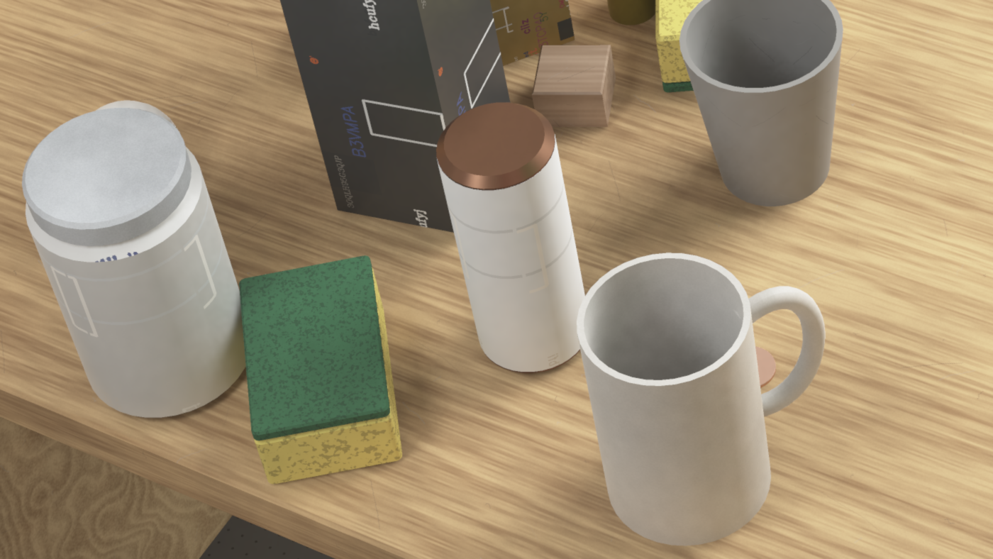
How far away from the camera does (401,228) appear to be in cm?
143.7

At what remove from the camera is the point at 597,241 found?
141.2cm

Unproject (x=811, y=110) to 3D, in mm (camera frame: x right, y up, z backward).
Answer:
(147, 79, -1358)

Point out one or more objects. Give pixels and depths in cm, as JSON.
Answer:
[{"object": "block", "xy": [574, 85], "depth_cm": 145.0}, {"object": "can", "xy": [513, 234], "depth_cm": 128.6}]

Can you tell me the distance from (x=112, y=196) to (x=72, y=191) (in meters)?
0.019

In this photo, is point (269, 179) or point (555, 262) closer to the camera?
point (555, 262)

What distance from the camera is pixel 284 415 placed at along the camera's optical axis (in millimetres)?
1315

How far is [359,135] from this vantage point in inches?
55.06

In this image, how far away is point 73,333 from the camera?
1.351 m

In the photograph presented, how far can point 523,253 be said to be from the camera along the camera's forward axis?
4.253 ft

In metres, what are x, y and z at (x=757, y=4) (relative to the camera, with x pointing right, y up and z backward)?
(0.125, 0.132, -1.393)

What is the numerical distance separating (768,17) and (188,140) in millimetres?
313

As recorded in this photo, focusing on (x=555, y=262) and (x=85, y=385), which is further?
(x=85, y=385)

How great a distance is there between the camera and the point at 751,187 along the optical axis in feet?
4.598

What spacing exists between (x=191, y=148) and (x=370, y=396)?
0.239 metres

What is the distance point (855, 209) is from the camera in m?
1.401

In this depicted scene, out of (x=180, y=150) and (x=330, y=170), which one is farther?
(x=330, y=170)
